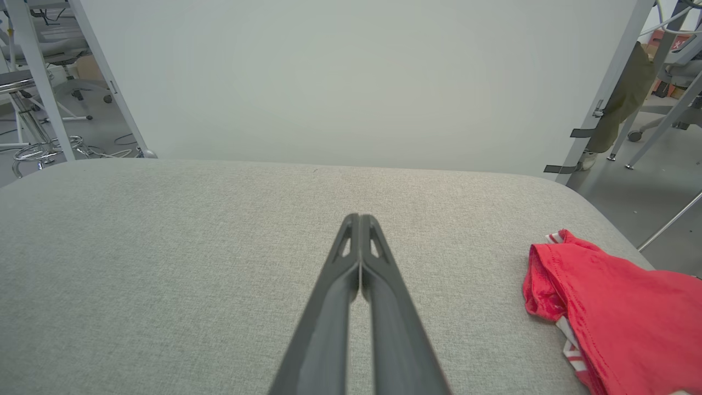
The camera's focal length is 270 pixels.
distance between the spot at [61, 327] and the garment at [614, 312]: 50.9 centimetres.
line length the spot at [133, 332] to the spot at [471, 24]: 67.7 centimetres.
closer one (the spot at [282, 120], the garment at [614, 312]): The garment at [614, 312].
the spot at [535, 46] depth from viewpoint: 50.1 centimetres.
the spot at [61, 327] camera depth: 24.2 centimetres.
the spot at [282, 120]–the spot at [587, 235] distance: 65.2 centimetres.
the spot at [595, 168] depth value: 130.5 centimetres.
